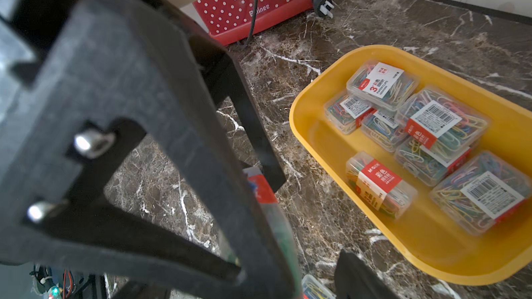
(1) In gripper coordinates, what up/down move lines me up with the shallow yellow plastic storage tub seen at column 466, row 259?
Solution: down by 10.1 cm
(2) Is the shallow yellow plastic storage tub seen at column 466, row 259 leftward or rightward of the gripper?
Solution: right
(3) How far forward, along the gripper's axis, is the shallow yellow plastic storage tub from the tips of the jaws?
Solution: 7.9 cm
